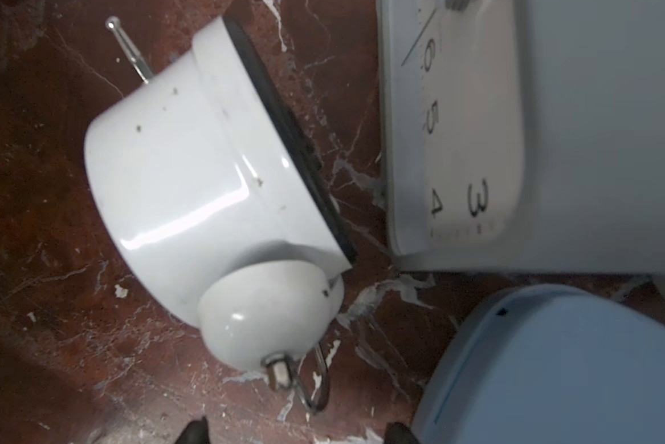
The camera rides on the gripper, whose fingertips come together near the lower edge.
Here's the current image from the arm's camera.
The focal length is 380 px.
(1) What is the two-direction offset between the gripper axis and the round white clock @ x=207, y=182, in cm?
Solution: 2.0 centimetres to the left, then 5.6 centimetres up
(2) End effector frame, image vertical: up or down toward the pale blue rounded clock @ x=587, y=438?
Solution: down
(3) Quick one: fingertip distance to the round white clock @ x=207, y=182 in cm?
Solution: 6.2 centimetres
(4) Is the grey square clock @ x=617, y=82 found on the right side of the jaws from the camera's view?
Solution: yep
